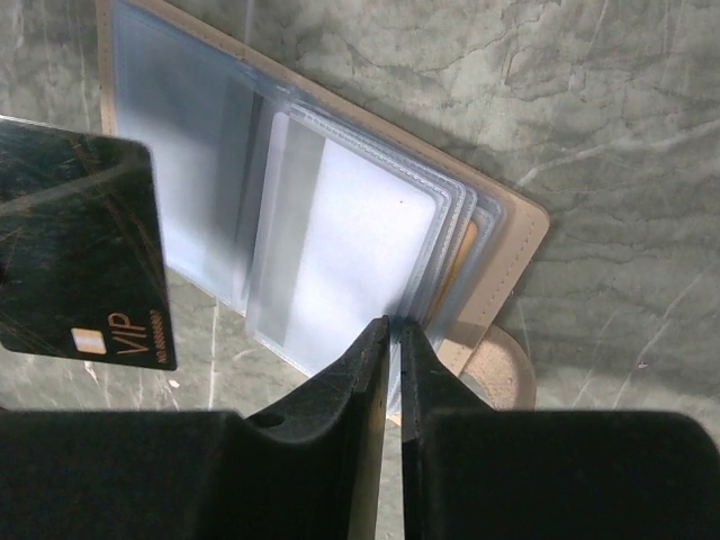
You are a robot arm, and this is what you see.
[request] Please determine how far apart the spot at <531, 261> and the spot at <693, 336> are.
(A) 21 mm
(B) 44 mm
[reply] B
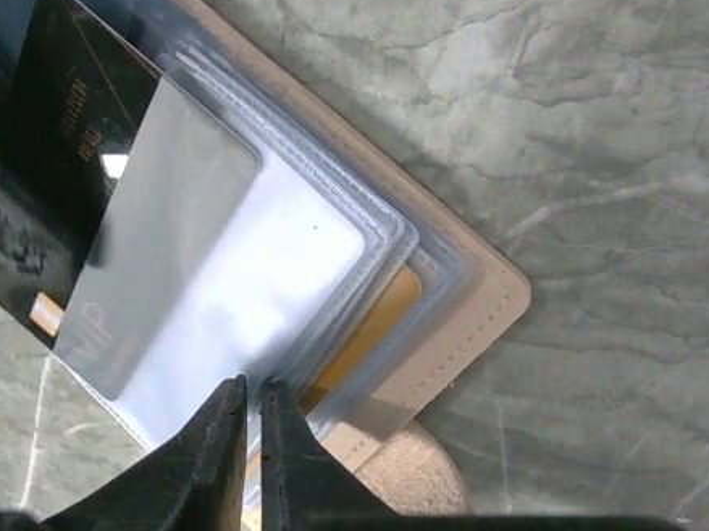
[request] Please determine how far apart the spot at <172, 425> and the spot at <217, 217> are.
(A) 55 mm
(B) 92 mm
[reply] A
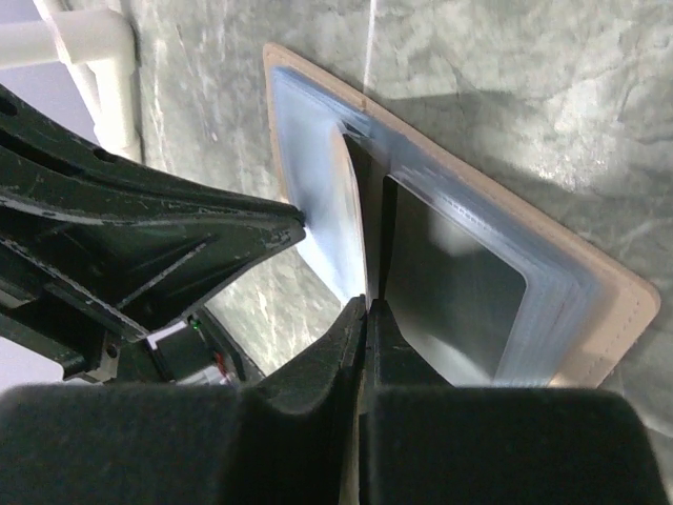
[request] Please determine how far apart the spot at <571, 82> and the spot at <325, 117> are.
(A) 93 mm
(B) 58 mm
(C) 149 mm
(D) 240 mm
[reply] A
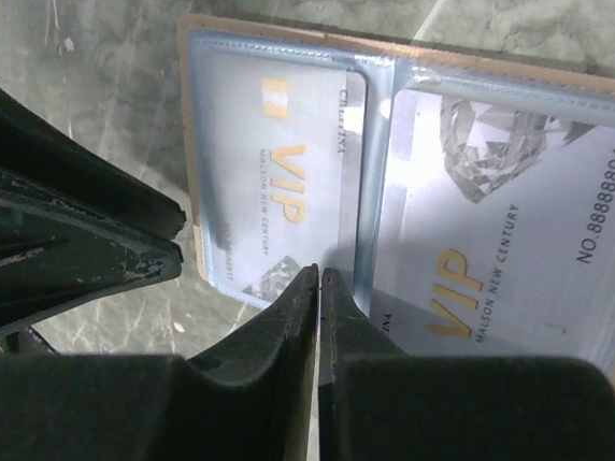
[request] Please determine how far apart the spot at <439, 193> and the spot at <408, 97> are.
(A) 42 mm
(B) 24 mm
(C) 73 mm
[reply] B
